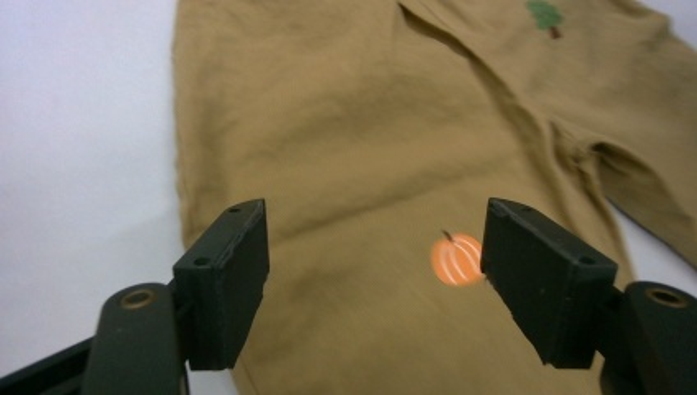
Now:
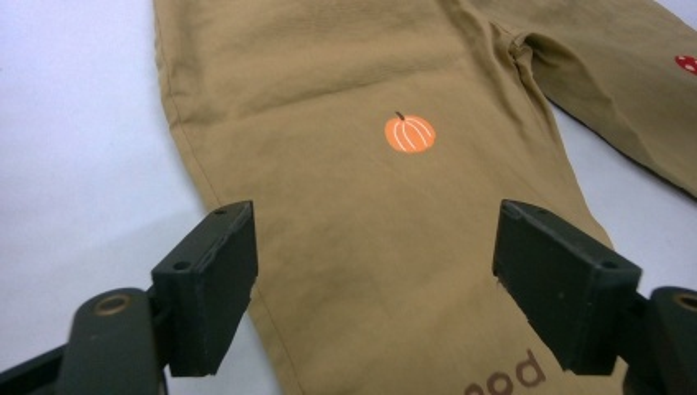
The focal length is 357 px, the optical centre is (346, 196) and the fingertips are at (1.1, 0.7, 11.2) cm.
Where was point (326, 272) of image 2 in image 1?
out of view
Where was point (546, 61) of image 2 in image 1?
[615, 168]
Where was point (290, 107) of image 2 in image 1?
[324, 230]
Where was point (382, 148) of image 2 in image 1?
[428, 280]
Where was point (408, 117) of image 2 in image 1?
[456, 237]
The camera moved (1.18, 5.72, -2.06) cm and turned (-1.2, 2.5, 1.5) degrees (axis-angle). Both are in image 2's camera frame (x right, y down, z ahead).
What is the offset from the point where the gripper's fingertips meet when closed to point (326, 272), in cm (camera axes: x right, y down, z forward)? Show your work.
Same point in image 1: out of view, so can't triangulate
Depth ~ 14.5 cm
Right of the camera = (x - centre x) * depth / focal length = (326 - 346) * 14.5 / 357 = -0.8 cm
Down from the camera = (y - centre y) * depth / focal length = (272 - 196) * 14.5 / 357 = 3.1 cm
From the fingertips = (right, down, depth) - fingertips = (-0.8, 3.1, 14.5) - (1.1, 0.7, 11.2) = (-1.9, 2.4, 3.3) cm
Between the fingers? no
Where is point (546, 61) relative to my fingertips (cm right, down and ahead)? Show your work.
Same point in image 1: (615, 168)
Lens distortion: small
Without the rotation = (615, 168) rotated by (1.2, -2.5, -1.5) degrees = (591, 155)
Shift in y = 155 - 61 = 94 px
Pixels from centre = 155 - 196 = -41 px
Depth = (focal length * move down - pixels from centre * move ahead) / shift = (357 * 5.72 - (-41) * (-2.06)) / 94 = (2042.04 - 84.46) / 94 = 1957.58 / 94 = 20.8 cm
Right of the camera = (x - centre x) * depth / focal length = (546 - 346) * 20.8 / 357 = 11.7 cm
Down from the camera = (y - centre y) * depth / focal length = (61 - 196) * 20.8 / 357 = -7.9 cm
From the fingertips = (right, down, depth) - fingertips = (11.7, -7.9, 20.8) - (1.1, 0.7, 11.2) = (10.6, -8.6, 9.6) cm
Between the fingers? no
